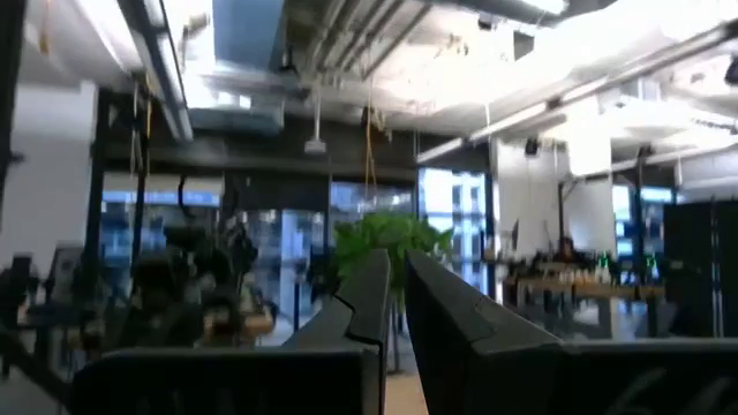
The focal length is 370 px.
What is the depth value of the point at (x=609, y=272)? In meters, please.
It's roughly 3.313 meters from the lens.
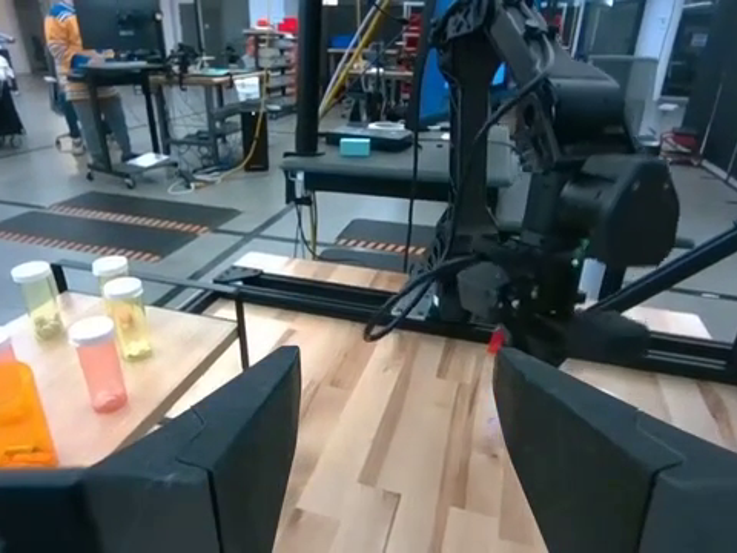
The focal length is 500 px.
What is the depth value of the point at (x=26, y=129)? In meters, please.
It's roughly 5.311 meters from the lens.
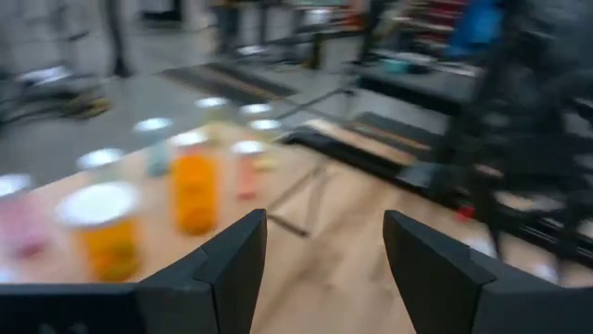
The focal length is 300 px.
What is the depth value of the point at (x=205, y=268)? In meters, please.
It's roughly 0.064 meters from the lens.
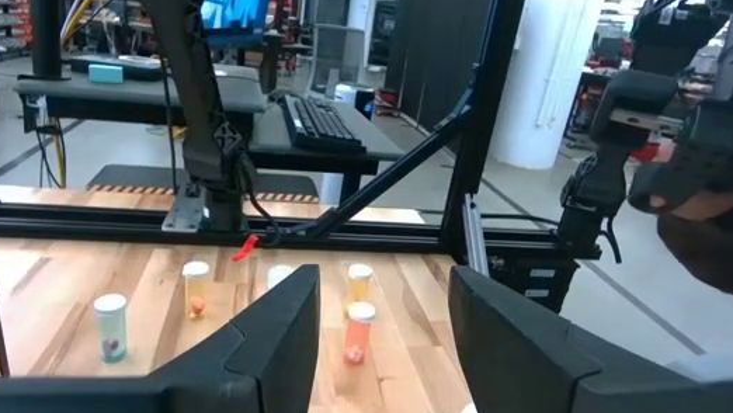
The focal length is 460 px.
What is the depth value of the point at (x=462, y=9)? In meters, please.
It's roughly 4.226 meters from the lens.
